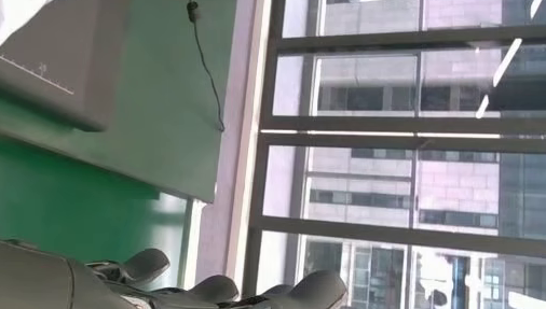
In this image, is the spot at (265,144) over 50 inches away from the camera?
Yes
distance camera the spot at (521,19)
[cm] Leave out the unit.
275.4
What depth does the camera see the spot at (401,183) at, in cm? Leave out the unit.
271.0
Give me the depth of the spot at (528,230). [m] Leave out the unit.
2.465
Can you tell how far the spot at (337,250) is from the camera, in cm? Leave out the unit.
271.6
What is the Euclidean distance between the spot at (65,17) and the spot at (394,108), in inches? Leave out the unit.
102.2
